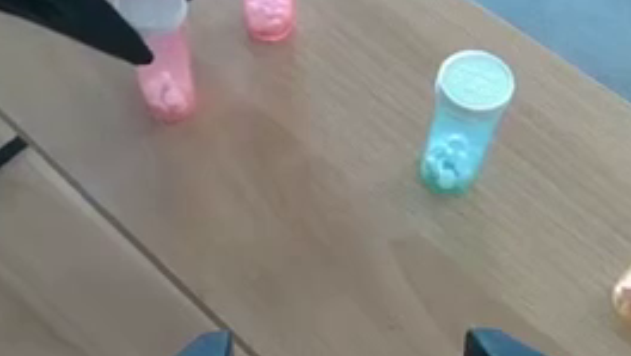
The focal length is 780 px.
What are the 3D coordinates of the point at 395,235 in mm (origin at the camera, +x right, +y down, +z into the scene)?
(32, 24, 315)

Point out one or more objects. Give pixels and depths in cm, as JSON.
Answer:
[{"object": "pink bottle", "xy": [163, 48], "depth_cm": 31.2}]

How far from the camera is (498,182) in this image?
33.0cm

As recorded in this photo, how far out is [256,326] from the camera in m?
0.292

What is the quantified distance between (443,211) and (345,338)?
6.9 centimetres

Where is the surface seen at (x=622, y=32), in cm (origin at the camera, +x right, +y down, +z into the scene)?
(65.2, -30.8, 169.2)

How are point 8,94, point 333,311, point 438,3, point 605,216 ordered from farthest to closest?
point 438,3 > point 8,94 > point 605,216 > point 333,311

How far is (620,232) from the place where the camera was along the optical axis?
318 millimetres

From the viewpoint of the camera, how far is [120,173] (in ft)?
1.069

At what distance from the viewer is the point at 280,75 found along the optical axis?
35.7 cm

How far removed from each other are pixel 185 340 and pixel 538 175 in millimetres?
222

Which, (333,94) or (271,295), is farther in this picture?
(333,94)

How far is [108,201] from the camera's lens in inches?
12.54

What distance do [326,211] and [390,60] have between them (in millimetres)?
87

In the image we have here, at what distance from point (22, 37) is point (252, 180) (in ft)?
0.444

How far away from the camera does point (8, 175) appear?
49.5cm

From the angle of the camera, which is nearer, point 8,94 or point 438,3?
point 8,94

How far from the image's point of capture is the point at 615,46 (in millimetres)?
1667
